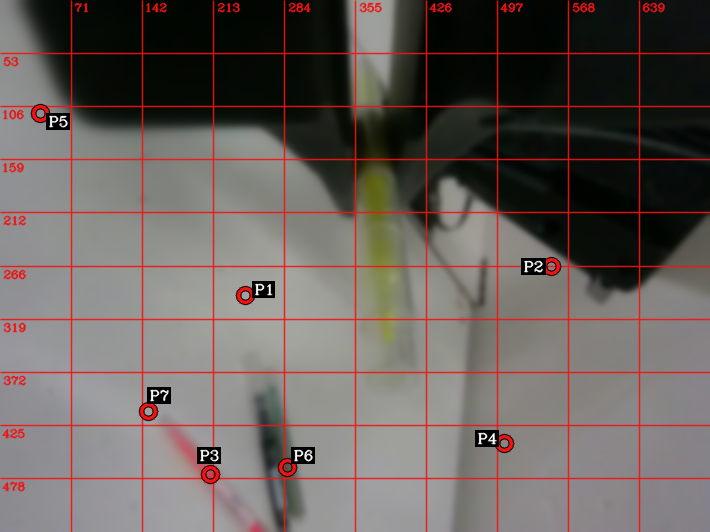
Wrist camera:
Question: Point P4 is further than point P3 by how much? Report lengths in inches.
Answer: Something like 13.1 inches.

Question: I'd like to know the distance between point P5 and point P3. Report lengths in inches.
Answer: ~8.9 inches

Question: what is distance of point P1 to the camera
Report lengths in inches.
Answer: Roughly 12.5 inches from the viewpoint.

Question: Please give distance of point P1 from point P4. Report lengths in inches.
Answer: approx 18.4 inches

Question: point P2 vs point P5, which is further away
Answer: Point P2 is further.

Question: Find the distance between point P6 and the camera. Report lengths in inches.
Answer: I'd say 12.6 inches.

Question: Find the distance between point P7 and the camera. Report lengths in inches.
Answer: Roughly 9.7 inches from the viewpoint.

